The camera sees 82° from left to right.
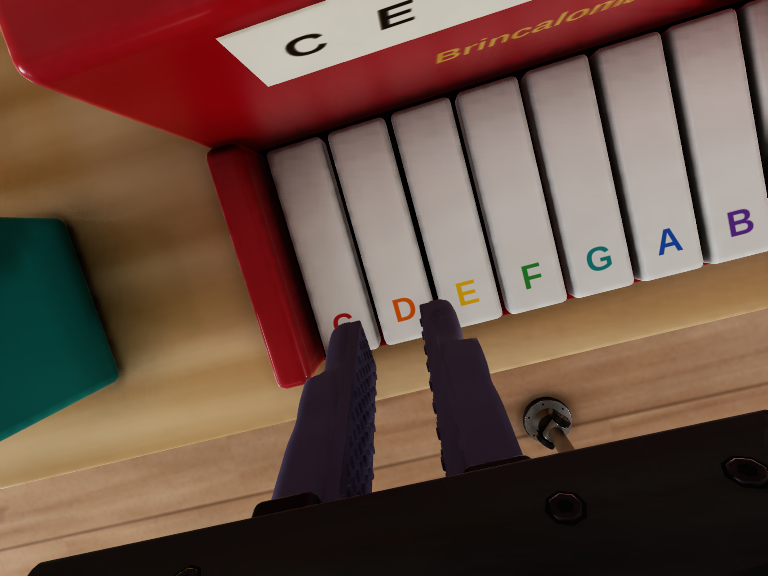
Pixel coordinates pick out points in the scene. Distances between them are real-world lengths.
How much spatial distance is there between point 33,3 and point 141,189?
181 mm

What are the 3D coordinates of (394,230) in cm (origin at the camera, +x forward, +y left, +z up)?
(21.7, -0.5, 2.8)

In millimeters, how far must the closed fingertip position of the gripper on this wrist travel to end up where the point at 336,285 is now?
79

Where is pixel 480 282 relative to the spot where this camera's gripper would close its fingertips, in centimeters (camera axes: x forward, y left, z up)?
(6.6, -4.3, 1.9)

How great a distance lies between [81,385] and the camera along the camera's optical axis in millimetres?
257

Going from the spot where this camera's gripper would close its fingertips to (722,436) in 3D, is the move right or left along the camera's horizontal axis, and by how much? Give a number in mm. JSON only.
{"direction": "right", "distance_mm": 38}

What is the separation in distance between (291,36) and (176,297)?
20.6cm

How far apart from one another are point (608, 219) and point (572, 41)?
0.081 meters

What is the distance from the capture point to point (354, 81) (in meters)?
0.171

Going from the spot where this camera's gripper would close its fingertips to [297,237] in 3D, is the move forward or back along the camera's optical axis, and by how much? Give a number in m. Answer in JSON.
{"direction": "forward", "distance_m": 0.069}

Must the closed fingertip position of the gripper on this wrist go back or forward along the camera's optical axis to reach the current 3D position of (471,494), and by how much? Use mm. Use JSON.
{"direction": "back", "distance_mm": 93}

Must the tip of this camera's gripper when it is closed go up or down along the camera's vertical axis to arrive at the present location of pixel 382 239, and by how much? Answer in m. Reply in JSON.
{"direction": "up", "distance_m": 0.041}

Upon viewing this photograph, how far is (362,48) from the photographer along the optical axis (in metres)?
0.142

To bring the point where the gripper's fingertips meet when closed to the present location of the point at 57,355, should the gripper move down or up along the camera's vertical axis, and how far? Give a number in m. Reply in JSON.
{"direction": "down", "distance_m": 0.021}

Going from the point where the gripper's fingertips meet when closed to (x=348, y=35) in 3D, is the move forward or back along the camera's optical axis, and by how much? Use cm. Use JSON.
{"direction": "back", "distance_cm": 2.1}

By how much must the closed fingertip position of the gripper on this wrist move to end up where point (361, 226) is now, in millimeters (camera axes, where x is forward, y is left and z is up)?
(66, 16, 47)

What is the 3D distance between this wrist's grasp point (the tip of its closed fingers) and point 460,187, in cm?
9.4

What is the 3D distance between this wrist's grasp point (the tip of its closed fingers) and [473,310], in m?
0.079

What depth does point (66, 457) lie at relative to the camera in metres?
0.304

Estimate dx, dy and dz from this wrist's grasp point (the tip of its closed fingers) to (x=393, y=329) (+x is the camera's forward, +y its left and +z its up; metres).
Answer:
(0.072, 0.000, -0.004)
